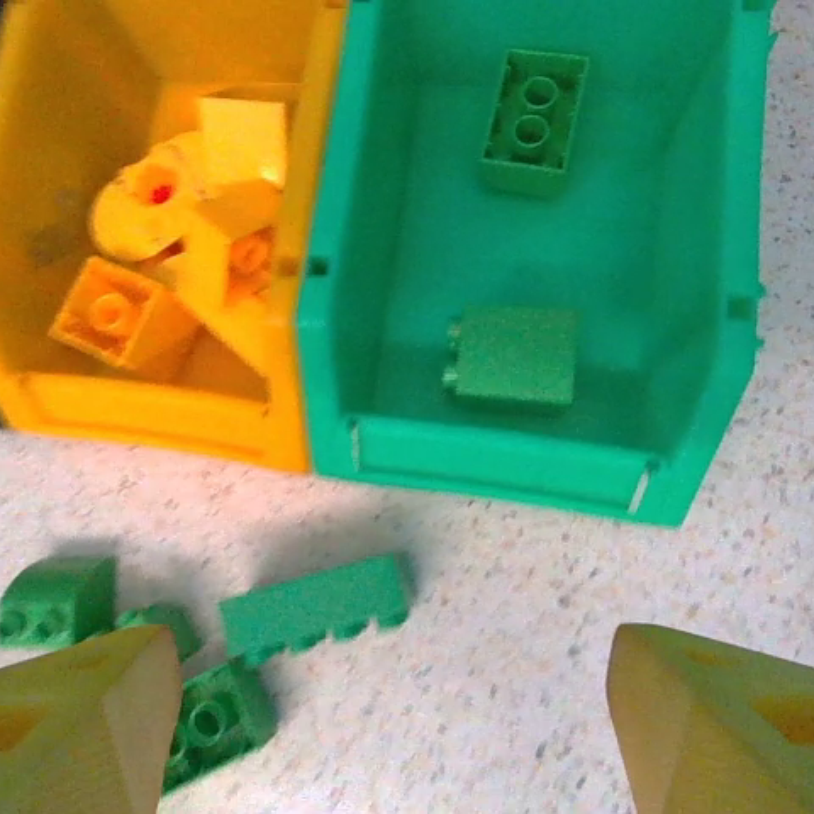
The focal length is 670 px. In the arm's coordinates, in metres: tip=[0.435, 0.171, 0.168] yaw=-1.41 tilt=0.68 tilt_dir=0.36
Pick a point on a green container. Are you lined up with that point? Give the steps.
Green container: at (499, 460)
Spot straight below the gripper: (456, 592)
Gap right in the image ≈ 0.017 m
Gap up in the image ≈ 0.043 m
Image right, in the arm's axes = (cos(yaw), sin(yaw)) = (cos(-1.41), sin(-1.41)) = (0.160, -0.987)
Image up, in the arm's axes = (-sin(yaw), cos(yaw)) = (0.987, 0.160)
Move = gap right × image right + gap up × image up = 0.017 × (0.160, -0.987) + 0.043 × (0.987, 0.160) = (0.045, -0.010) m
Target = tip + move = (0.435, 0.171) + (0.045, -0.010) = (0.480, 0.161) m
Length of the move = √(0.045² + (-0.010)²) = 0.046 m
Lined up (within 0.02 m)? 0.046 ≥ 0.02, so no
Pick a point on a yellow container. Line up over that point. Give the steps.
Yellow container: at (128, 409)
Spot straight below the gripper: (456, 592)
Gap right in the image ≈ -0.111 m
Gap up in the image ≈ 0.065 m
Image right, in the arm's axes = (cos(yaw), sin(yaw)) = (cos(-1.41), sin(-1.41)) = (0.160, -0.987)
Image up, in the arm's axes = (-sin(yaw), cos(yaw)) = (0.987, 0.160)
Move = gap right × image right + gap up × image up = -0.111 × (0.160, -0.987) + 0.065 × (0.987, 0.160) = (0.046, 0.120) m
Target = tip + move = (0.435, 0.171) + (0.046, 0.120) = (0.481, 0.291) m
Length of the move = √(0.046² + 0.120²) = 0.129 m
Already lined up (within 0.02 m)? 0.129 ≥ 0.02, so no
